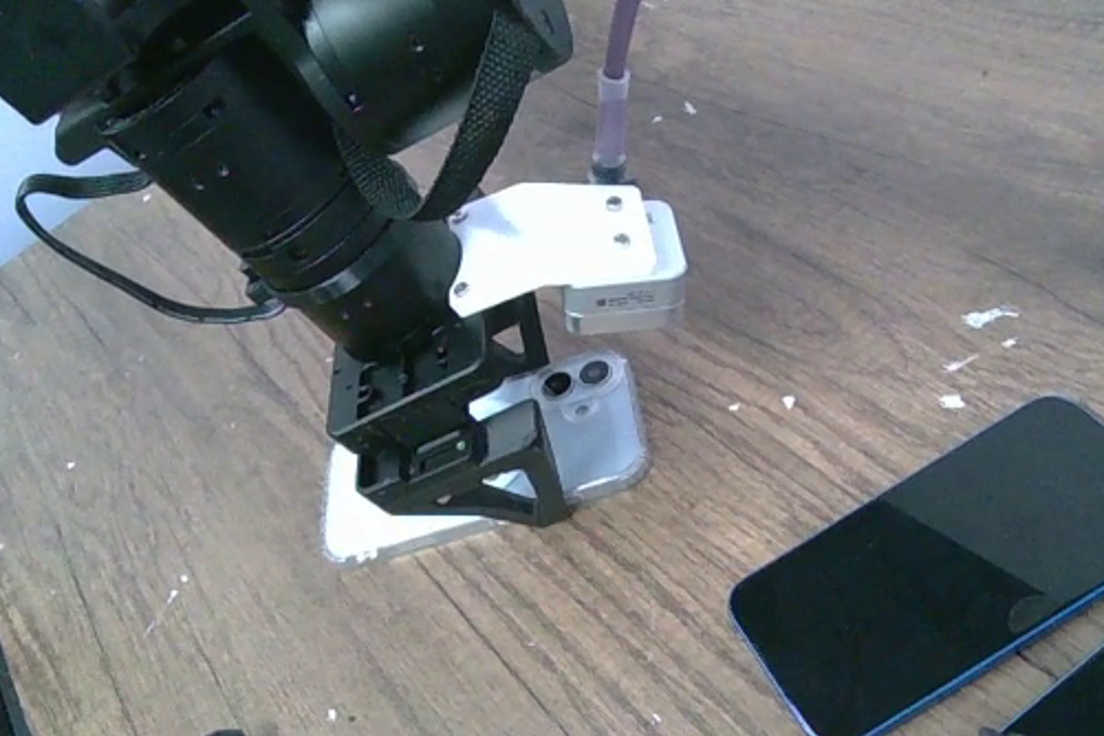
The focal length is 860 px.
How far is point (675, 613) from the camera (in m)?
0.320
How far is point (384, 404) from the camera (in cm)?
28.7
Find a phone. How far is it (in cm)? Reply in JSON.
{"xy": [1021, 525], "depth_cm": 29.0}
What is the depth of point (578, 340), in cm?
41.7
